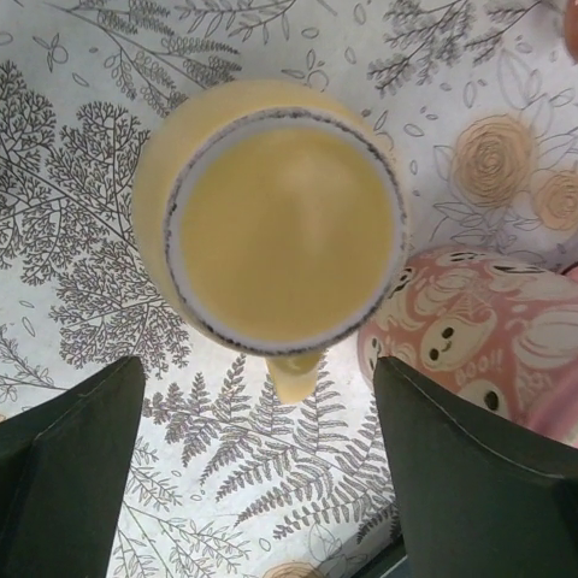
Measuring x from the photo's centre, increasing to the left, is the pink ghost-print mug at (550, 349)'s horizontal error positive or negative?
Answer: negative
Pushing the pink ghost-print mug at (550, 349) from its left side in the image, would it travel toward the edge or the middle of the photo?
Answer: the edge
